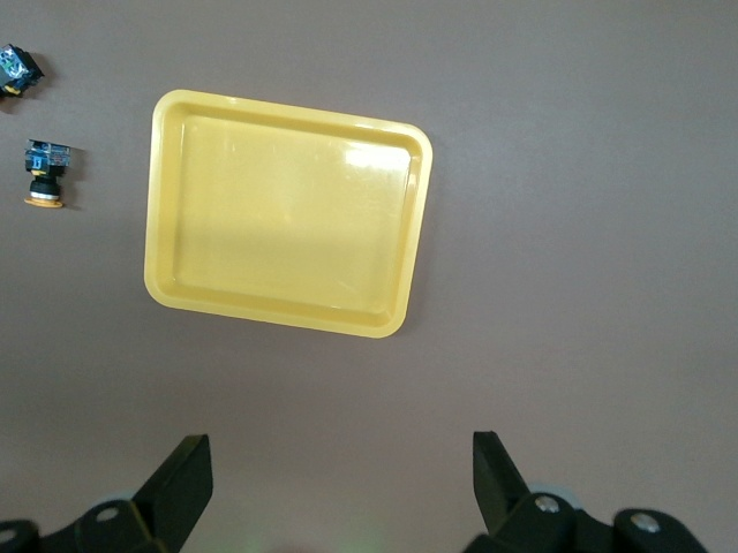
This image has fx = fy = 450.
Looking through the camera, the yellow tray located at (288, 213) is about 57 centimetres away.
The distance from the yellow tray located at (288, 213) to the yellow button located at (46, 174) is 29 centimetres.
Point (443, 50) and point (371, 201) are 20 centimetres apart.
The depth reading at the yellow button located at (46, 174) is 53 centimetres.
